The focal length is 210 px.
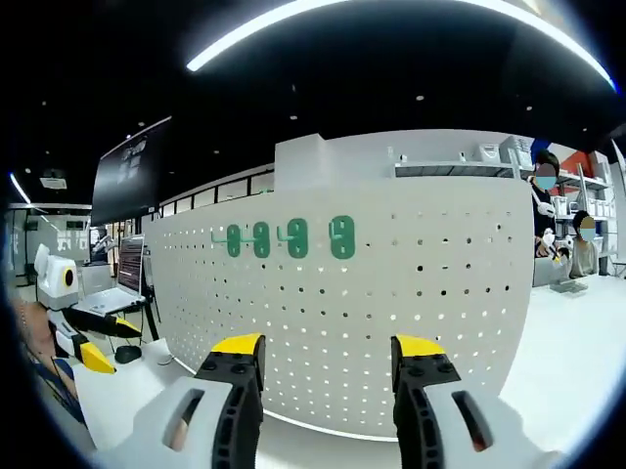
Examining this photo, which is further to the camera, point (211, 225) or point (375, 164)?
point (375, 164)

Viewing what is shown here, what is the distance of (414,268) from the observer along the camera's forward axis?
0.622 ft

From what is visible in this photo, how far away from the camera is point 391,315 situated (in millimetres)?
198

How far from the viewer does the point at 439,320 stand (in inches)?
7.07

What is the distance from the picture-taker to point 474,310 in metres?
0.166

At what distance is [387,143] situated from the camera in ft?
8.176

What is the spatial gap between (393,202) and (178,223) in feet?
1.231

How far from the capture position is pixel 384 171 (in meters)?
2.507

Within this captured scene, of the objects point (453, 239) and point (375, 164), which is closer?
point (453, 239)

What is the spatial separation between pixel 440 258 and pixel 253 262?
0.219m

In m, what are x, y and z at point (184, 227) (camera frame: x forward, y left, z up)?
(0.318, 0.259, 0.024)

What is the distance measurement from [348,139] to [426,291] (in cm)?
293.9

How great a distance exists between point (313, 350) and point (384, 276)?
0.129 meters

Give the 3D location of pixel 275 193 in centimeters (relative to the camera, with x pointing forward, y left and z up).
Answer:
(24.3, 6.0, 5.6)

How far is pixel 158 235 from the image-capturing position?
367 mm

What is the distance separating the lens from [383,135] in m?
2.515

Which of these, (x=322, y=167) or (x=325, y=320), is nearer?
(x=325, y=320)
